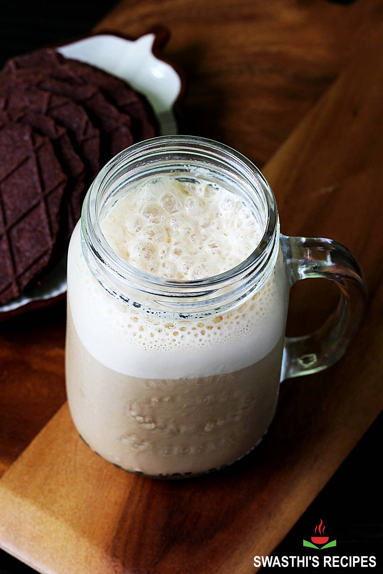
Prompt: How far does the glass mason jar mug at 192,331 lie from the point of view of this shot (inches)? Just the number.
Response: 13.7

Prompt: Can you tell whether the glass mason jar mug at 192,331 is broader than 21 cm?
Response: No.

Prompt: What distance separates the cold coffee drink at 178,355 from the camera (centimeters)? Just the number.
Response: 34.7

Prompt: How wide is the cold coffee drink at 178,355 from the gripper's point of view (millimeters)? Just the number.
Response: 80

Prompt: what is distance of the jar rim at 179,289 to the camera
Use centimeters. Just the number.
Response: 33.0

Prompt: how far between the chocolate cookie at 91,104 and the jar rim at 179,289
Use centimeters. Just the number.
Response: 20.2

